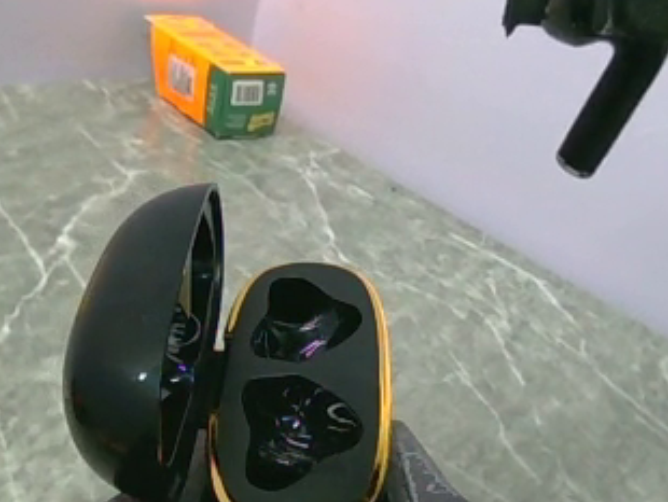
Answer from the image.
Question: What's the z-distance of the spot at column 268, row 375 from the camera? Say it as you would aloud.
Answer: Eleven centimetres.

Question: What's the z-distance of the spot at column 132, row 416 from the camera? Say it as you would aloud.
Answer: Nine centimetres.

Question: What's the z-distance of the spot at column 167, row 160 from the camera? Say it as you would aloud.
Answer: Seventy-seven centimetres.

Question: What's the z-distance of the spot at column 619, row 382 from the camera? Say it as you would aloud.
Answer: Sixty-three centimetres.

Question: What's the z-distance of the spot at column 587, row 403 from the camera? Say it as you would aloud.
Answer: Fifty-nine centimetres.

Question: What's the z-distance of the spot at column 167, row 419 from the camera? Say it as you would aloud.
Answer: Ten centimetres.

Question: What is the distance between the camera and the spot at column 660, row 459? Say it as you would aloud.
Answer: Fifty-five centimetres.

Question: what is distance between the spot at column 167, row 419 and the spot at column 587, row 403
Say it as you would aloud.
Answer: Fifty-four centimetres.

